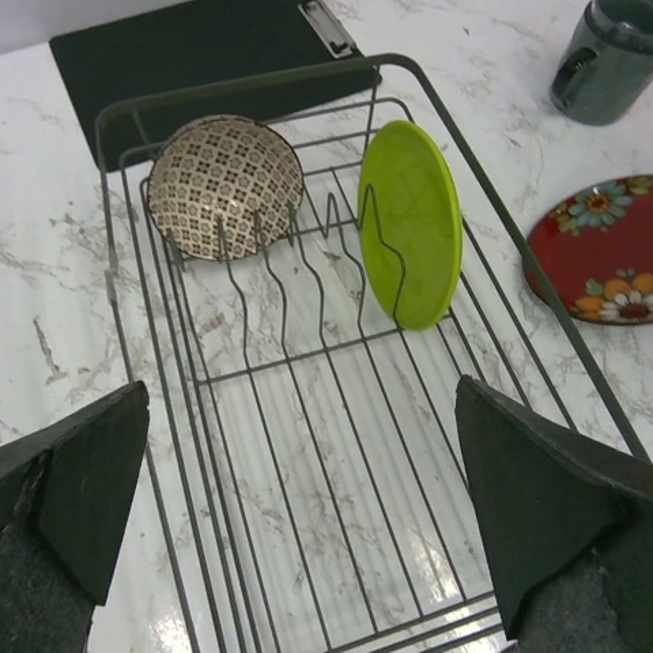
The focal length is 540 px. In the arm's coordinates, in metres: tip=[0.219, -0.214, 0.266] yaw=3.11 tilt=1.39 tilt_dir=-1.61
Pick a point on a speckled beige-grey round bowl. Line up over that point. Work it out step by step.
Speckled beige-grey round bowl: pixel (225, 184)
Where the gripper would land: (291, 531)
Error right in the picture ~ -0.059 m
Error up in the picture ~ 0.262 m
Picture right, in the arm's axes = (cos(yaw), sin(yaw)) = (cos(3.11), sin(3.11)) = (-1.000, 0.032)
Picture up, in the arm's axes = (-sin(yaw), cos(yaw)) = (-0.032, -1.000)
Move = error right * picture right + error up * picture up = -0.059 * (-1.000, 0.032) + 0.262 * (-0.032, -1.000) = (0.051, -0.264) m
Goal = tip + move = (0.219, -0.214) + (0.051, -0.264) = (0.270, -0.478) m
Distance to move = sqrt(0.051**2 + (-0.264)**2) = 0.269 m
Lined up before moving (within 0.02 m)? 0.269 >= 0.02, so no
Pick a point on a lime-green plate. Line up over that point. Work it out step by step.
Lime-green plate: pixel (408, 225)
Where the gripper would land: (291, 531)
Error right in the picture ~ 0.079 m
Error up in the picture ~ 0.192 m
Picture right, in the arm's axes = (cos(yaw), sin(yaw)) = (cos(3.11), sin(3.11)) = (-1.000, 0.032)
Picture up, in the arm's axes = (-sin(yaw), cos(yaw)) = (-0.032, -1.000)
Move = error right * picture right + error up * picture up = 0.079 * (-1.000, 0.032) + 0.192 * (-0.032, -1.000) = (-0.085, -0.189) m
Goal = tip + move = (0.219, -0.214) + (-0.085, -0.189) = (0.134, -0.403) m
Distance to move = sqrt((-0.085)**2 + (-0.189)**2) = 0.207 m
Lined up before moving (within 0.02 m)? 0.207 >= 0.02, so no
